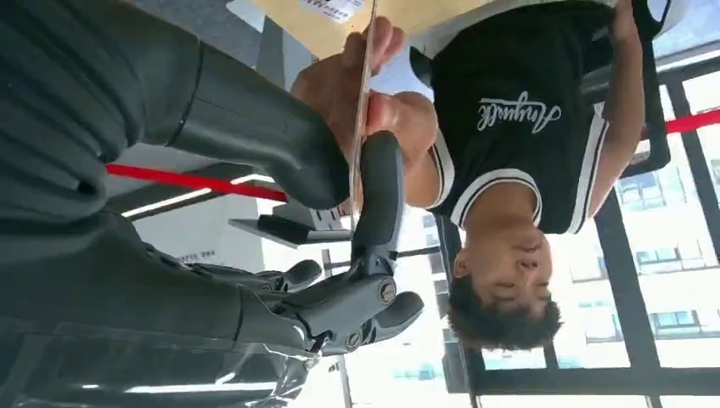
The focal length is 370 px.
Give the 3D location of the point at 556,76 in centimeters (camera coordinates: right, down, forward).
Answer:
(37.2, -24.7, 69.3)

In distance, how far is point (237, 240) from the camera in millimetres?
3237

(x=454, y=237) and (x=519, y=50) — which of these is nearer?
(x=519, y=50)

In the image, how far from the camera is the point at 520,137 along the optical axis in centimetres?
69.7

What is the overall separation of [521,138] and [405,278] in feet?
9.817

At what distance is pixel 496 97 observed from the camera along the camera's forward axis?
71.4 cm

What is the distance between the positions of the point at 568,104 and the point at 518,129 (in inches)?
4.06

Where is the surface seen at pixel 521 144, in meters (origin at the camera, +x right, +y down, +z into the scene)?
(0.306, -0.118, 0.695)

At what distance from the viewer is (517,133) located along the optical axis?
27.49 inches

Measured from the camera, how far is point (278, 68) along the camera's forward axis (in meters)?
1.433

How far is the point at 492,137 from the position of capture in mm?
710

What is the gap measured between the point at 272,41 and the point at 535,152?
1180 millimetres

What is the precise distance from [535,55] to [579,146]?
194mm

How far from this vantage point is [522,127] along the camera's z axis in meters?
0.697

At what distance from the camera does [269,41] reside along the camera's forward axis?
1.474 metres
